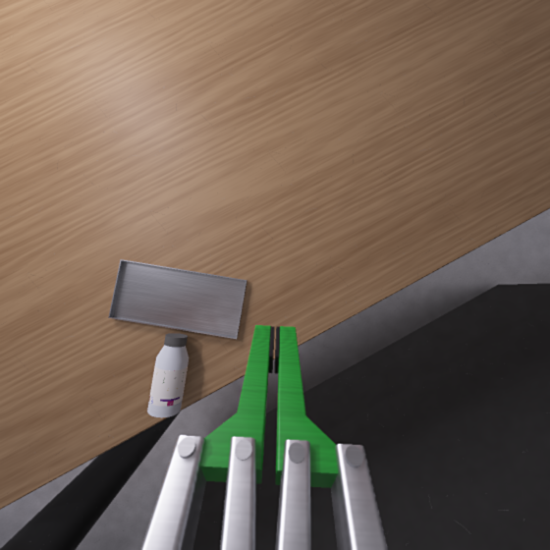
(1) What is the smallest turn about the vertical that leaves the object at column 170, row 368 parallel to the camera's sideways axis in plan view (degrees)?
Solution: 82
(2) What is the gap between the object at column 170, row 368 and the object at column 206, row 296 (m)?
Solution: 0.006
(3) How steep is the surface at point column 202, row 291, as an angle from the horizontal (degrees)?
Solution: 0
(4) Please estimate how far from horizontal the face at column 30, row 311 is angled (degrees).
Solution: 0
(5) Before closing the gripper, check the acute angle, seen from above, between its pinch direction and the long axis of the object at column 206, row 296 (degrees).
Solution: 7
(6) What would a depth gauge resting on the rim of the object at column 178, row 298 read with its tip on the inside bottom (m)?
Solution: 0.009
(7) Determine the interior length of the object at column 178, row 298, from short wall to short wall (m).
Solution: 0.193
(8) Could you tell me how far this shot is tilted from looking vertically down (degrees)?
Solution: 4
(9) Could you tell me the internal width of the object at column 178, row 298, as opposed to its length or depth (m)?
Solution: 0.087
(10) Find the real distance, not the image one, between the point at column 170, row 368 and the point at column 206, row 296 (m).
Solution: 0.112
